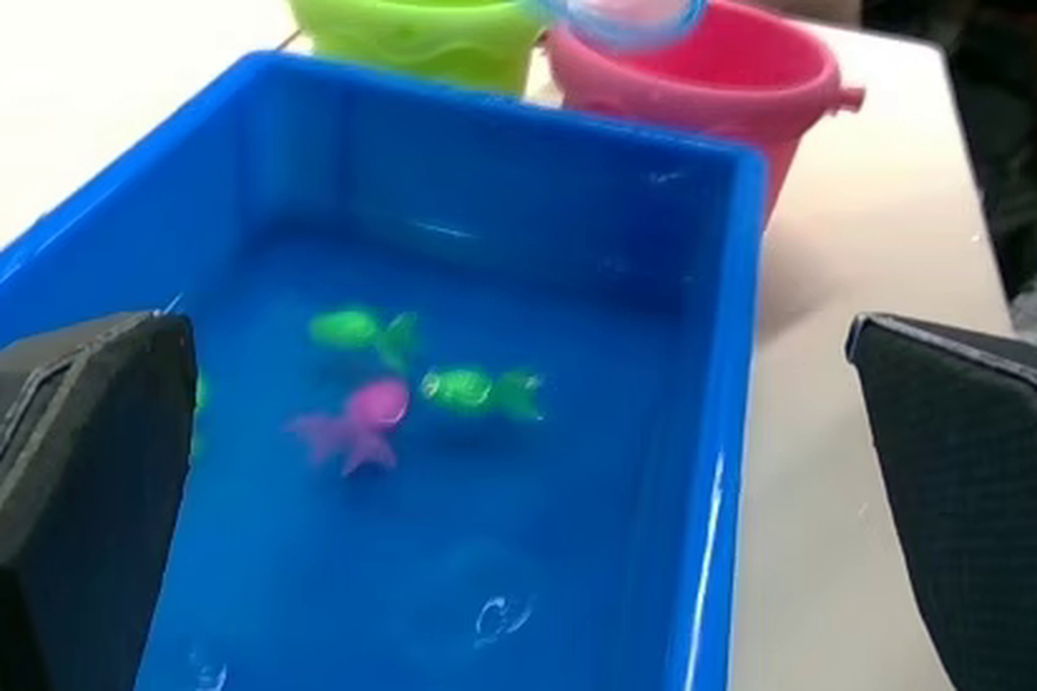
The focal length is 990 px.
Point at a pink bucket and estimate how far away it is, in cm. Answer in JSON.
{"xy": [694, 91], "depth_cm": 32.8}
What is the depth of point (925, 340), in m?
0.085
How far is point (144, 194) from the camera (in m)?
0.289
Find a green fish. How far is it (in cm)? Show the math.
Pixel: (470, 393)
Opposite edges: (423, 395), (533, 395)
Span in the image = 533 - 423 = 110 px
Physical span ≈ 3.6 cm
Depth = focal length * physical span / span in the image = 990 * 3.6 / 110 = 32.4 cm
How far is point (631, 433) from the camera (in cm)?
30.8
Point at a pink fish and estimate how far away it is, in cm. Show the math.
Pixel: (352, 435)
Opposite edges: (311, 457), (405, 413)
Span in the image = sqrt((405 - 311)^2 + (457 - 413)^2) = 104 px
Physical span ≈ 3.1 cm
Depth = focal length * physical span / span in the image = 990 * 3.1 / 104 = 29.5 cm
